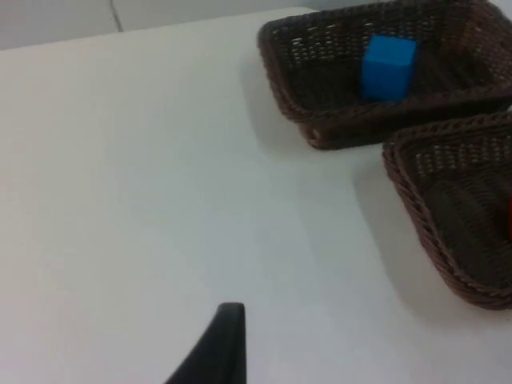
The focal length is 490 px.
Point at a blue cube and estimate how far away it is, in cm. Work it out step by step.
Position in the image: (388, 62)
Endpoints: (362, 65), (412, 72)
Span in pixels = √((412 - 362)² + (72 - 65)²) = 50 px
Real span ≈ 5.4 cm
Distance = focal length · real span / span in pixels = 490 · 5.4 / 50 = 52.9 cm
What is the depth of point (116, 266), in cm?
46.8
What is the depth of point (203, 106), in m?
0.61
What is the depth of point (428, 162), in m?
0.49
